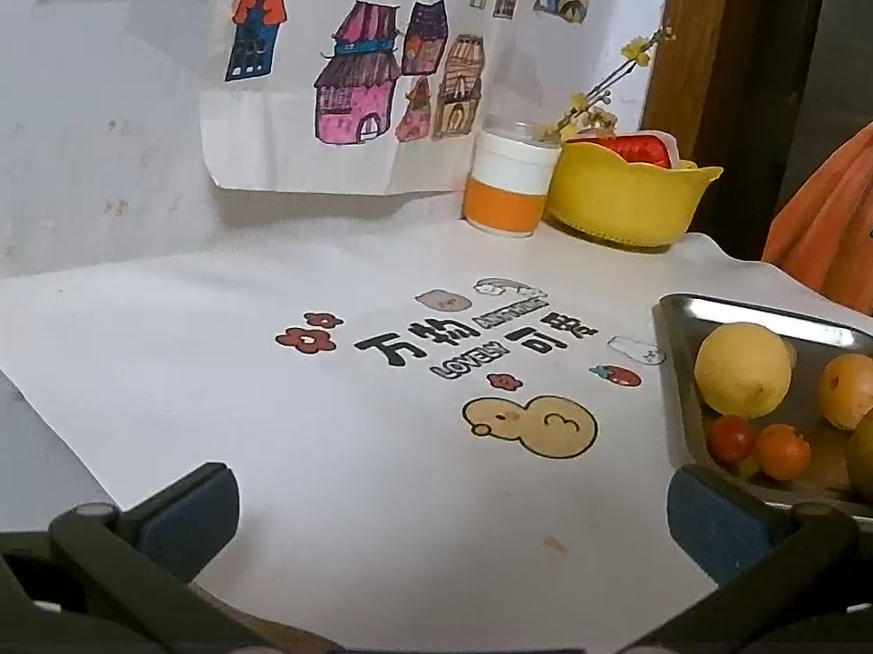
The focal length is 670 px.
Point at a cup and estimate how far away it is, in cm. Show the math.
Location: (509, 175)
Endpoints: (471, 168), (549, 187)
Size in the image = sqrt((549 - 471)^2 + (187 - 168)^2) = 80 px
Real size ≈ 7.9 cm
Distance from the camera = focal length * real size / size in the image = 670 * 7.9 / 80 = 66.2 cm
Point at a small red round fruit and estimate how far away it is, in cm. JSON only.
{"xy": [731, 437], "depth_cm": 30.6}
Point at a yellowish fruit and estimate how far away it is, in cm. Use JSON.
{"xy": [746, 363], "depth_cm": 34.0}
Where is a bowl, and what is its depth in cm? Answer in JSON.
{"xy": [630, 204], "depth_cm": 66.5}
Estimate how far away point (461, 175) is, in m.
0.664
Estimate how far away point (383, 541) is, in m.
0.218
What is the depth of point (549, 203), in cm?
72.4
